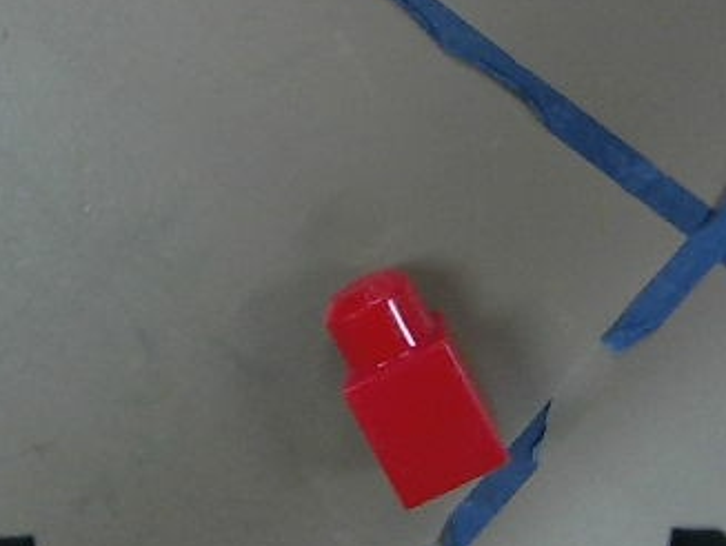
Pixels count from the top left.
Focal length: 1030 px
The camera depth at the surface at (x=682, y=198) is 11in.
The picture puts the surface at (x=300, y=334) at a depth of 12in.
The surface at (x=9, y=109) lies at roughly 11in from the camera.
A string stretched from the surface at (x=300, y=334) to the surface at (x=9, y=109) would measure 4in.
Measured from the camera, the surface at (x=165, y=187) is 11in away.
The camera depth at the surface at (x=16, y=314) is 12in.
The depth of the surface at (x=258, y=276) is 12in.
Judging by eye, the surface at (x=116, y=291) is 12in from the camera.
